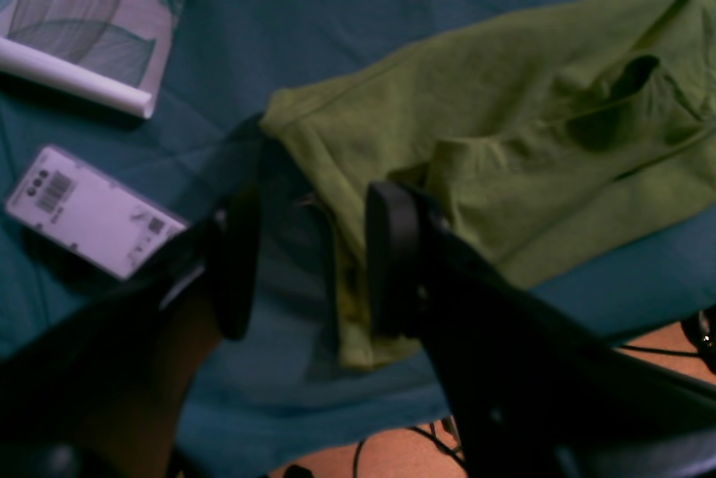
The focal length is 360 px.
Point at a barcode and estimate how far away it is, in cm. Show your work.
Location: (55, 191)
Edge pixels: (44, 210), (64, 175)
Size in the image = √((64 − 44)² + (210 − 175)²) = 40 px
True size ≈ 2.4 cm
Distance from the camera = focal length × true size / size in the image = 360 × 2.4 / 40 = 21.6 cm
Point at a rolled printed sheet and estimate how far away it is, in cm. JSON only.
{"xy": [73, 54], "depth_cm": 22.7}
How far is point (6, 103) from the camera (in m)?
0.226
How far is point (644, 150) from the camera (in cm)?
21.3
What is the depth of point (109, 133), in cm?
22.7
